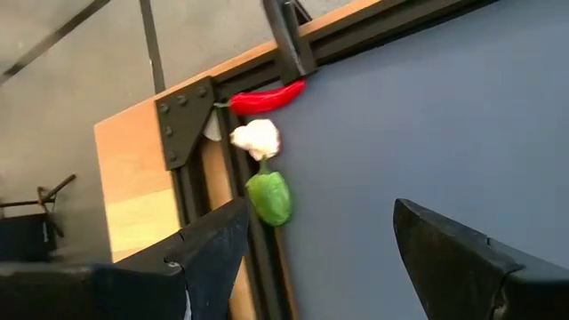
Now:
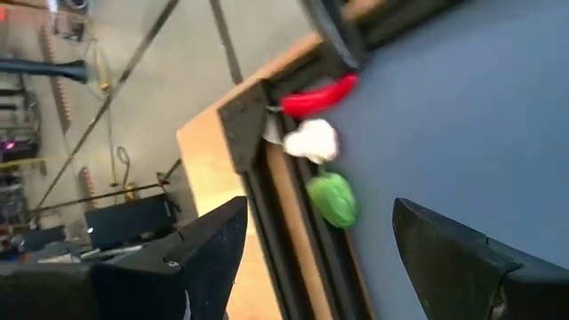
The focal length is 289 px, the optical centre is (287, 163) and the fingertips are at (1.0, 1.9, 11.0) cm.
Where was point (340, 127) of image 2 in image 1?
[284, 129]
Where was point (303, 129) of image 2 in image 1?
[249, 125]
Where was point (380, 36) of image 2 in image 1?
[332, 51]
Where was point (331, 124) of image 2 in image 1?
[275, 125]
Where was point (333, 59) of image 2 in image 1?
[286, 64]
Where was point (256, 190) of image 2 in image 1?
[187, 188]
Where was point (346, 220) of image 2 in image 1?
[282, 217]
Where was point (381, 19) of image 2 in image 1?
[333, 37]
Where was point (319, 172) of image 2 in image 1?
[261, 170]
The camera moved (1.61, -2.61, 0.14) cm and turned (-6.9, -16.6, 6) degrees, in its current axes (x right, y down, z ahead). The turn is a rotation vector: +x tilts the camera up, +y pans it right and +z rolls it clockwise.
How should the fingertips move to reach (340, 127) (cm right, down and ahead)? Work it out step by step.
Same point in image 1: (284, 129)
Lens distortion: small
With the camera's turn undone = (284, 129) rotated by (6.9, 16.6, -6) degrees = (365, 87)
Disparity in y = 87 − 127 = -40 px
Pixels from centre = 87 − 163 = -76 px
Depth = (focal length × move down − pixels from centre × move ahead) / disparity = (289 × (-2.61) − (-76) × 0.14) / (-40) = (-754.29 − (-10.64)) / (-40) = -743.65 / (-40) = 18.6 cm
Right of the camera = (x − centre x) × depth / focal length = (340 − 287) × 18.6 / 289 = 3.4 cm
Down from the camera = (y − centre y) × depth / focal length = (127 − 163) × 18.6 / 289 = -2.3 cm
Offset = (right, down, depth) − fingertips = (3.4, -2.3, 18.6) − (1.0, 1.9, 11.0) = (2.4, -4.2, 7.6) cm
Between the fingers? no
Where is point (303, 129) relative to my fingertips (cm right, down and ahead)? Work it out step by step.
Same point in image 1: (249, 125)
Lens distortion: small
With the camera's turn undone = (249, 125) rotated by (6.9, 16.6, -6) degrees = (328, 88)
Disparity in y = 88 − 129 = -41 px
Pixels from centre = 88 − 163 = -75 px
Depth = (focal length × move down − pixels from centre × move ahead) / disparity = (289 × (-2.61) − (-75) × 0.14) / (-41) = (-754.29 − (-10.5)) / (-41) = -743.79 / (-41) = 18.1 cm
Right of the camera = (x − centre x) × depth / focal length = (303 − 287) × 18.1 / 289 = 1.0 cm
Down from the camera = (y − centre y) × depth / focal length = (129 − 163) × 18.1 / 289 = -2.1 cm
Offset = (right, down, depth) − fingertips = (1.0, -2.1, 18.1) − (1.0, 1.9, 11.0) = (0.0, -4.0, 7.1) cm
Between the fingers? no
